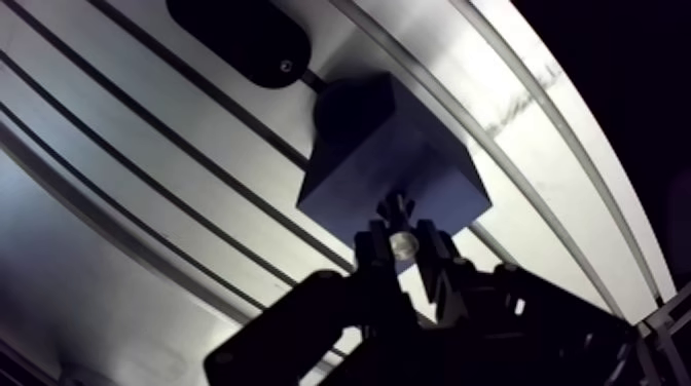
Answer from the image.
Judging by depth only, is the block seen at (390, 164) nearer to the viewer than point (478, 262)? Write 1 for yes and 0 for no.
1

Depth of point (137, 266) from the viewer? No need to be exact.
34 cm

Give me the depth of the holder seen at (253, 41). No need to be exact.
22 cm

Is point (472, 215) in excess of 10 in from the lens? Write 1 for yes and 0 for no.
0

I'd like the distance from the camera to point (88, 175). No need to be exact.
30 cm

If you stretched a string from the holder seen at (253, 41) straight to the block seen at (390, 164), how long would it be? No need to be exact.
11 cm

